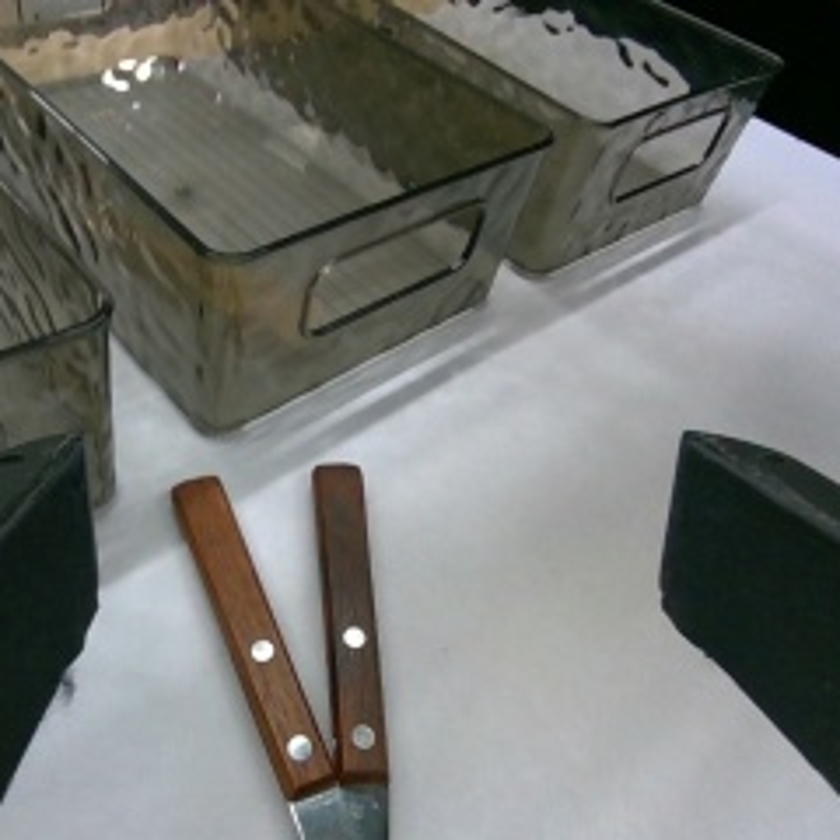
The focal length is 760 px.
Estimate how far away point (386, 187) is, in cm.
35.8
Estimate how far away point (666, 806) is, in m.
0.198
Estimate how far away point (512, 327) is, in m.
0.324
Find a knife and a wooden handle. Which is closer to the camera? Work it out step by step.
Knife: at (334, 792), depth ≈ 18.2 cm
Wooden handle: at (201, 498), depth ≈ 23.1 cm
Compare the depths: 18.2 < 23.1
Closer: knife
